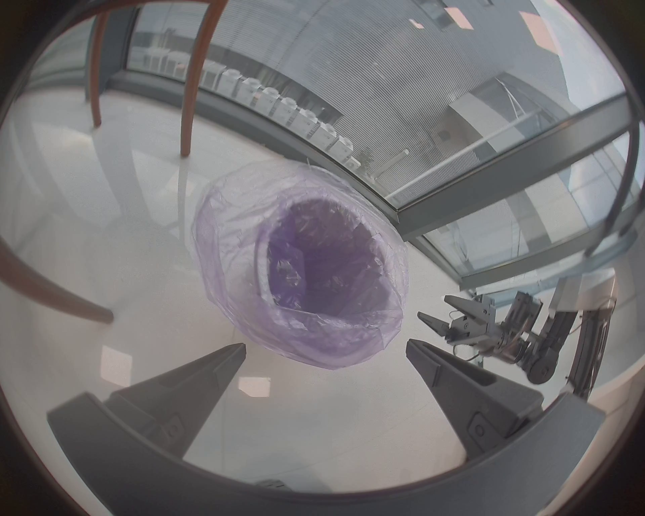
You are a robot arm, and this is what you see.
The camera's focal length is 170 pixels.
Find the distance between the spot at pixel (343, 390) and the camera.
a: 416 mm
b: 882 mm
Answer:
a: 416 mm
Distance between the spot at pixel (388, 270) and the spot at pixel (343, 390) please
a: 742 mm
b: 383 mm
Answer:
b: 383 mm
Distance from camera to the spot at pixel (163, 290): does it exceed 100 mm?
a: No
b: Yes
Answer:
b: Yes
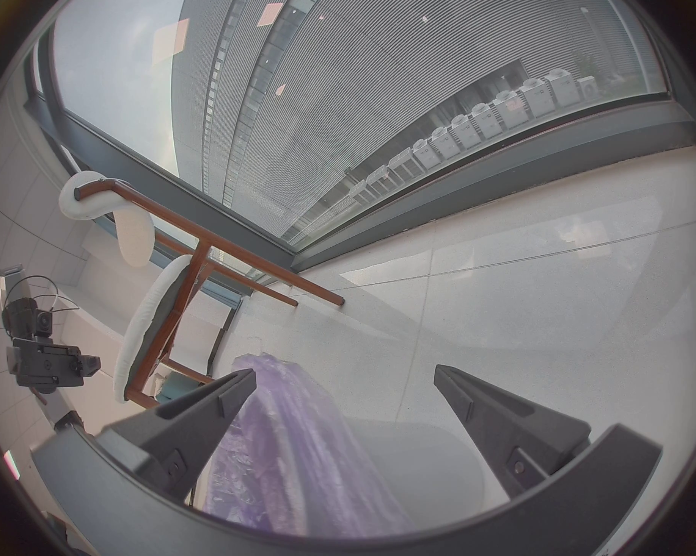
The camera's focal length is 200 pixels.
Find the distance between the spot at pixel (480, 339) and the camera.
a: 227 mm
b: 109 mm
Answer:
a: 227 mm
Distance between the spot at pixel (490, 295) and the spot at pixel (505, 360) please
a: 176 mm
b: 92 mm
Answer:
b: 92 mm
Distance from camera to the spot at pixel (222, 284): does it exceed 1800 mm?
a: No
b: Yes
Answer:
b: Yes
